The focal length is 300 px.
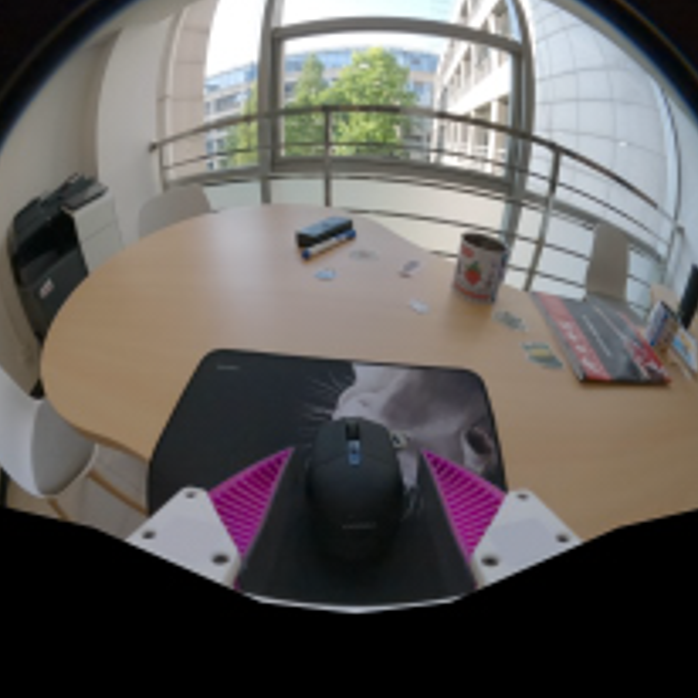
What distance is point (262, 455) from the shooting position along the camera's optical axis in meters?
0.219

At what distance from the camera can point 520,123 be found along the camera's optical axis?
105.9 centimetres

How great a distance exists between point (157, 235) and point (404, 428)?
84.5cm

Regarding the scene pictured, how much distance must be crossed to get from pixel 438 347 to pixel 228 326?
10.01 inches

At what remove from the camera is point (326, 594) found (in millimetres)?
139

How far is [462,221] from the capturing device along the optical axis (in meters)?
1.526

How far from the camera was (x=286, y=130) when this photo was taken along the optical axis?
1413 millimetres

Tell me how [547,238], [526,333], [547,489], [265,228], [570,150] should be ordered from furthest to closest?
[547,238]
[570,150]
[265,228]
[526,333]
[547,489]

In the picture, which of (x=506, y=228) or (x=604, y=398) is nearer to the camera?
(x=604, y=398)

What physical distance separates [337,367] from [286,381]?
52 millimetres

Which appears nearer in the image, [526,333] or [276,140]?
[526,333]

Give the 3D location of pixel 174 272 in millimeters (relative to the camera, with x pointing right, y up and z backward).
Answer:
(-330, 142, -476)

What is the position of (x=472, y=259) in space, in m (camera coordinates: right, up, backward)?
(0.167, 0.122, -0.365)

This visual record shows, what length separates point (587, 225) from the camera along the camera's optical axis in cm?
125.4

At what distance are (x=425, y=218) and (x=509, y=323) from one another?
1.393 metres

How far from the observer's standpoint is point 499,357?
1.026 feet

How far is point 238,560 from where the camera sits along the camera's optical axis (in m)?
0.065

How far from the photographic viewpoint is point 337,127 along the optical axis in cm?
130.9

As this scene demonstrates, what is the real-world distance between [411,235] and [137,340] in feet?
5.302

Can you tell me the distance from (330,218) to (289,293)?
0.828 feet

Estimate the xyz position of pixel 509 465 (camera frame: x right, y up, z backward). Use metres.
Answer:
(0.136, -0.100, -0.210)

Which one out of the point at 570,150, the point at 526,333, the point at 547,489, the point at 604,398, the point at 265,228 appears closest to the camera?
the point at 547,489

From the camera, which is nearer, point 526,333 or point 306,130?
point 526,333
